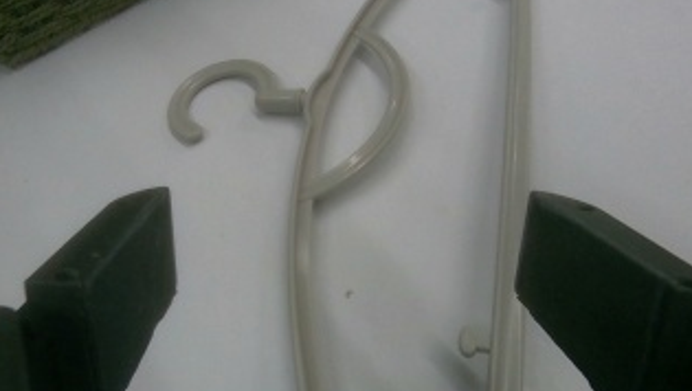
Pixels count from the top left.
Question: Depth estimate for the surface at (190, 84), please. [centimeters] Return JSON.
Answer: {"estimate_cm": 27.0}

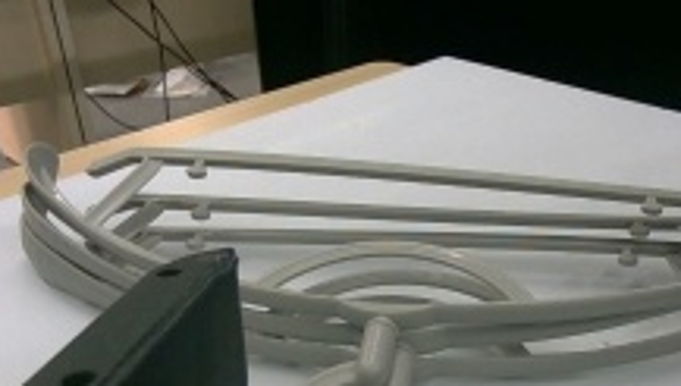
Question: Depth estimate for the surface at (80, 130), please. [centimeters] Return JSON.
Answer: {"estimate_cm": 167.1}

